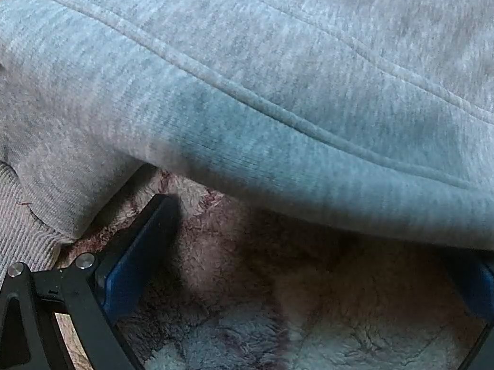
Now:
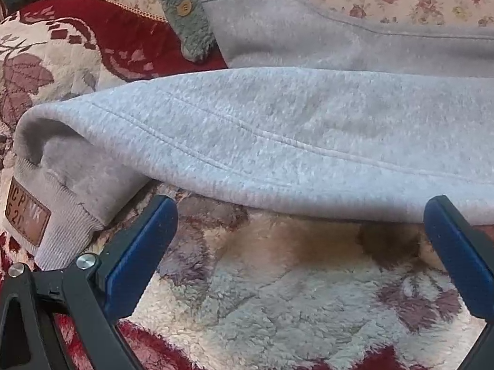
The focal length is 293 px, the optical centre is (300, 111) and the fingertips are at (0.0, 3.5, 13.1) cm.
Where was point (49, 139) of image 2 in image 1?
out of view
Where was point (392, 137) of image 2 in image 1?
out of view
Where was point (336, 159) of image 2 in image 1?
out of view
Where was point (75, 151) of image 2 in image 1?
[25, 97]
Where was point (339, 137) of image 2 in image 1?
out of view
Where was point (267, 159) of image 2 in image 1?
[409, 124]
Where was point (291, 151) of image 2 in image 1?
[443, 109]
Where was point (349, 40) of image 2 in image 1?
out of view
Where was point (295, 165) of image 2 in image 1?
[454, 139]
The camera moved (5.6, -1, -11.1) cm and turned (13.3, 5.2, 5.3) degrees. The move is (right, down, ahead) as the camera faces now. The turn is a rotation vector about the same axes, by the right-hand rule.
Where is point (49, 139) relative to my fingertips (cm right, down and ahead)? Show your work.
Match in image 1: out of view, so can't triangulate
Depth ~ 17.5 cm
Right of the camera ~ -20.9 cm
Down from the camera ~ 2.3 cm
From the fingertips = (right, down, depth) - fingertips = (-20.9, 2.3, 17.5) - (0.0, 3.5, 13.1) = (-20.9, -1.2, 4.4) cm
Between the fingers? no
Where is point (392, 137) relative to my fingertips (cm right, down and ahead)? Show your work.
Match in image 1: out of view, so can't triangulate
Depth ~ 24.3 cm
Right of the camera ~ 7.9 cm
Down from the camera ~ 2.3 cm
From the fingertips = (right, down, depth) - fingertips = (7.9, 2.3, 24.3) - (0.0, 3.5, 13.1) = (7.9, -1.2, 11.2) cm
Between the fingers? no
